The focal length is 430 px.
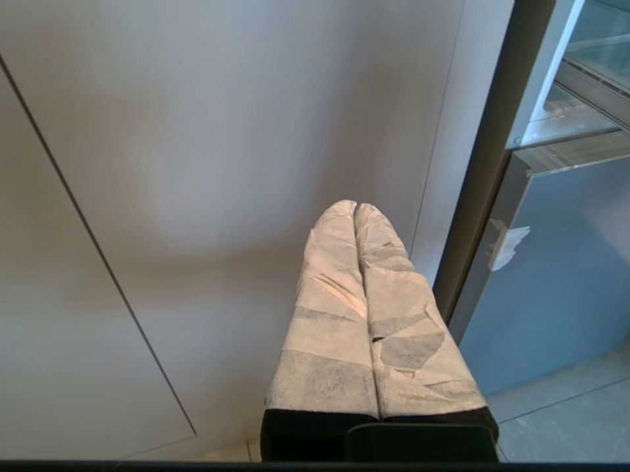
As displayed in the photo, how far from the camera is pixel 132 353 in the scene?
662 millimetres

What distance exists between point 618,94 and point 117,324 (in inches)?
28.08

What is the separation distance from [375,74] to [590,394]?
1.136m

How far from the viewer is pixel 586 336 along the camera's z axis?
1.065m

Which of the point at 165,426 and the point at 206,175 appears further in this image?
the point at 165,426

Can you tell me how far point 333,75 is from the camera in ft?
1.528

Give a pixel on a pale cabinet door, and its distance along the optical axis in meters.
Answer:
(191,164), 0.479 meters

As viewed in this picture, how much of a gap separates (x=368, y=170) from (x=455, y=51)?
17.7 cm

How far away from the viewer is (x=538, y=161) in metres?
0.589

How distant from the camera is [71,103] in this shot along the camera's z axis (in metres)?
0.389

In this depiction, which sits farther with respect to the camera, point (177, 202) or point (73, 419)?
point (73, 419)

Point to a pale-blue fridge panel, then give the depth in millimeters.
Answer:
(577, 275), 810 millimeters

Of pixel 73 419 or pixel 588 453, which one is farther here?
pixel 588 453

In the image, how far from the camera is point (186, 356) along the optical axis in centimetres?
71.7

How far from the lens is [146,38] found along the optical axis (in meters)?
0.377

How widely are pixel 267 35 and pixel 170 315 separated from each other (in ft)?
1.370

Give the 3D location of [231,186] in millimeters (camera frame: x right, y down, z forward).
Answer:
(-100, -60, 517)

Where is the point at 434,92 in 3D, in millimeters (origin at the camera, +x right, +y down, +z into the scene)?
(149, -178, 530)

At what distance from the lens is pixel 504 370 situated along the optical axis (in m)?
1.052
